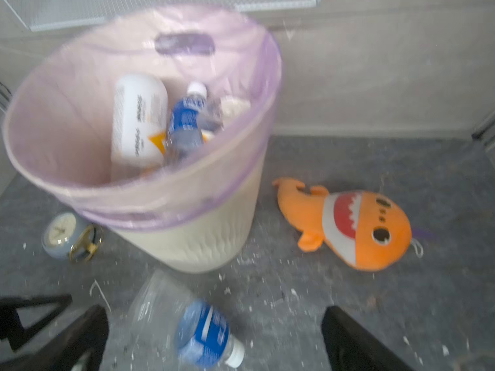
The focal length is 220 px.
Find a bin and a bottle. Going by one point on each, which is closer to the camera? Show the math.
Bin: at (182, 211), depth ~ 18.0 cm
Bottle: at (211, 345), depth ~ 26.6 cm
Depths: 18.0 < 26.6
Closer to the camera: bin
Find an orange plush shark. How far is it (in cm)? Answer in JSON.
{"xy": [360, 223], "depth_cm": 31.9}
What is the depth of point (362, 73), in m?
0.434
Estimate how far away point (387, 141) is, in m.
0.499
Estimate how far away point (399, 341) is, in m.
0.322
